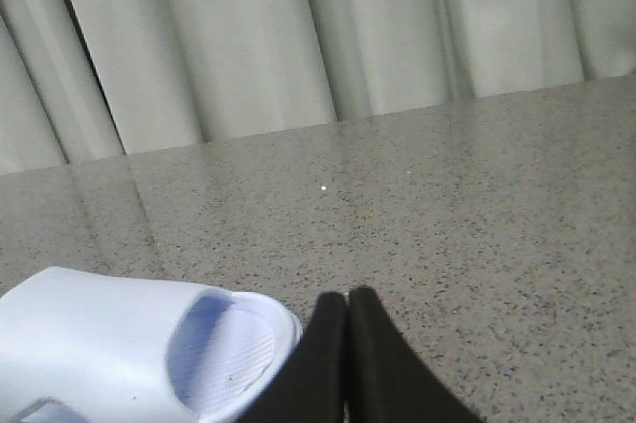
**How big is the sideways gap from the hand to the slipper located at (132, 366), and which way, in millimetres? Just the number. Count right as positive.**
-81

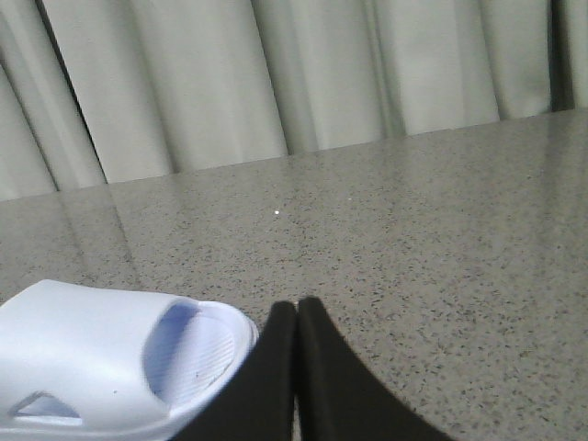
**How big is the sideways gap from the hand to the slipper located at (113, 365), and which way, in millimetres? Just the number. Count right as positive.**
-81

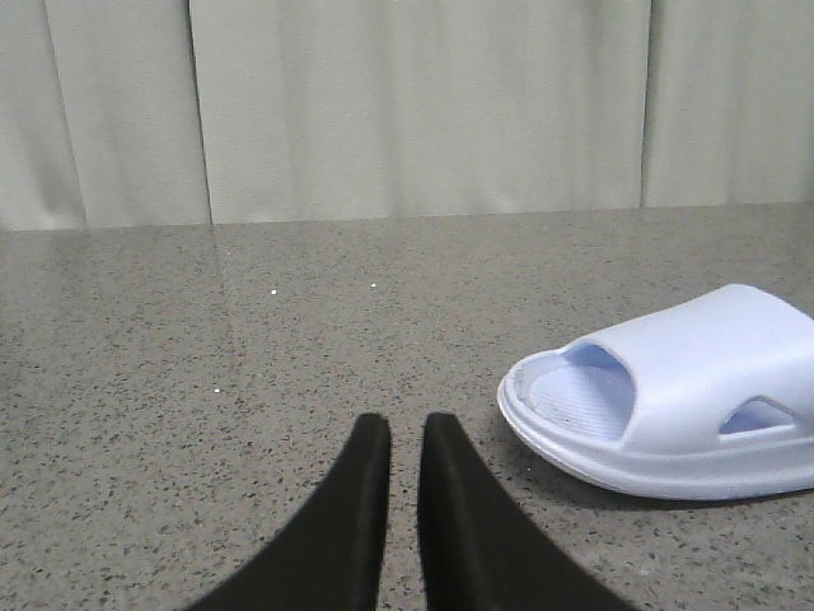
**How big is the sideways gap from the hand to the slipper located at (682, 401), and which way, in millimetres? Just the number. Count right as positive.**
104

